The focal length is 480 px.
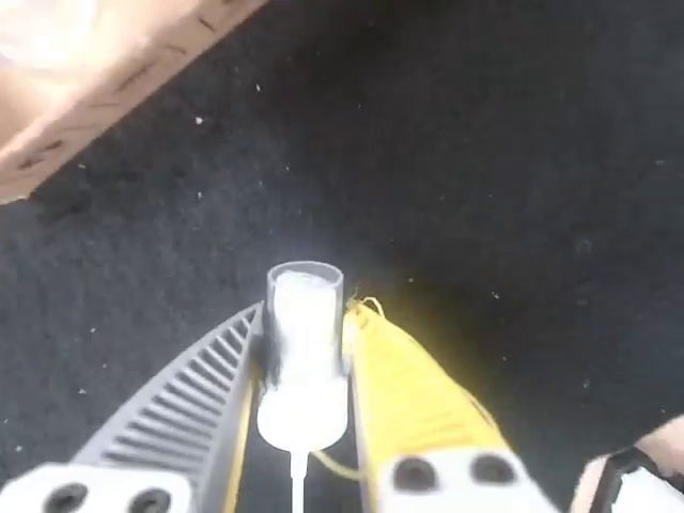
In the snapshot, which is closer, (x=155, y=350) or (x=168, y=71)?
(x=168, y=71)

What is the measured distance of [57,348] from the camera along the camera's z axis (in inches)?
7.26

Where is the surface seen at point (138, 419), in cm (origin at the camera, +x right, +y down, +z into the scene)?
(-3.4, 3.0, 8.6)

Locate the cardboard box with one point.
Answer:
(97,96)

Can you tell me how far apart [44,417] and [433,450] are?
6.80 inches

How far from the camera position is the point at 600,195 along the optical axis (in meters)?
0.17

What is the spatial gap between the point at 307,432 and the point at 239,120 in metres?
0.10

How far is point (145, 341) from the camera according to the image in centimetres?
18.5

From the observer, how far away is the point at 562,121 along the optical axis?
166 mm

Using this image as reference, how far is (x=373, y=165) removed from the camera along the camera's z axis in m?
0.17

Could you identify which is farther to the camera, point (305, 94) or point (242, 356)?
point (305, 94)

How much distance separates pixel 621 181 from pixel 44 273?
0.685 feet

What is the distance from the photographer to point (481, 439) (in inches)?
3.28

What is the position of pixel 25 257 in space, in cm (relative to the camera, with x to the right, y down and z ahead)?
(-11.0, 0.3, 17.5)

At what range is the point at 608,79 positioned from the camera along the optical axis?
162mm

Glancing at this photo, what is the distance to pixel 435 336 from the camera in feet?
0.61

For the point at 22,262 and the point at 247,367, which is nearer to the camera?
the point at 247,367

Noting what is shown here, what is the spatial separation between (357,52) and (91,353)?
14.6 cm
